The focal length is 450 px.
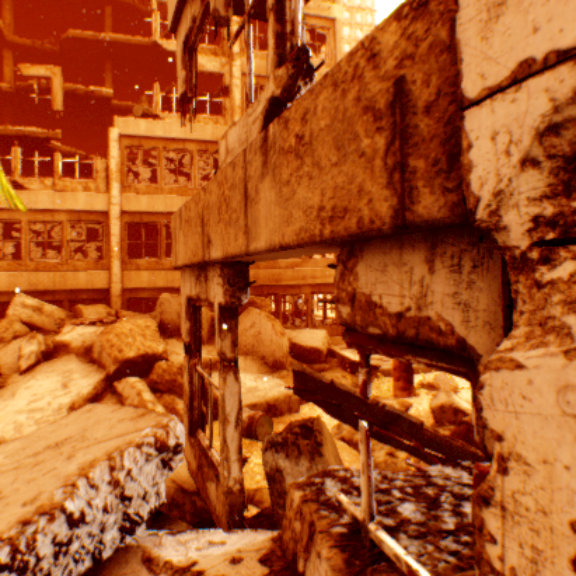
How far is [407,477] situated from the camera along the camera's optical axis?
261 centimetres

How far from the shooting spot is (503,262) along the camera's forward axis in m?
1.05

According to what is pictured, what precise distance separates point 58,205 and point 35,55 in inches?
469

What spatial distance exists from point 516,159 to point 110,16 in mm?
28256

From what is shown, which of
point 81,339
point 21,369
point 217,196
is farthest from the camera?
point 81,339

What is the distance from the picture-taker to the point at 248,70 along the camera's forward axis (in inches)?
126

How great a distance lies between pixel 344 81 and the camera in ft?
5.43

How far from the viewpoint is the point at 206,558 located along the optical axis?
2733 millimetres

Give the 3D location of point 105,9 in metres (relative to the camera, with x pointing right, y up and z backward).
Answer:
(-9.95, 15.27, -22.73)

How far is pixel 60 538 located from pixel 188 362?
276 cm

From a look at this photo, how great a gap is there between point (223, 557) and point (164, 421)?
1.04 m

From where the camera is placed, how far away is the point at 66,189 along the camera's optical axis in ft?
52.3

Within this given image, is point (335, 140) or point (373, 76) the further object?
point (335, 140)

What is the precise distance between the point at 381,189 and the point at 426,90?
0.32m

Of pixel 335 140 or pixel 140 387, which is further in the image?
pixel 140 387

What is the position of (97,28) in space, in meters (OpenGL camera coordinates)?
(-11.37, 15.50, -24.82)

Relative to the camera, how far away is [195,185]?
1791cm

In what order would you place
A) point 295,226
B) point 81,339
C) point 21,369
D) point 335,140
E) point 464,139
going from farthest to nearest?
1. point 81,339
2. point 21,369
3. point 295,226
4. point 335,140
5. point 464,139

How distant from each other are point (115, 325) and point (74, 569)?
9104mm

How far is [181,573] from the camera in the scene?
8.58 feet

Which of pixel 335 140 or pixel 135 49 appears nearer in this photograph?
pixel 335 140

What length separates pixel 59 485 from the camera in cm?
285

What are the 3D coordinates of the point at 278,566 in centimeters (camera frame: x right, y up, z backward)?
(-7, -152, -255)
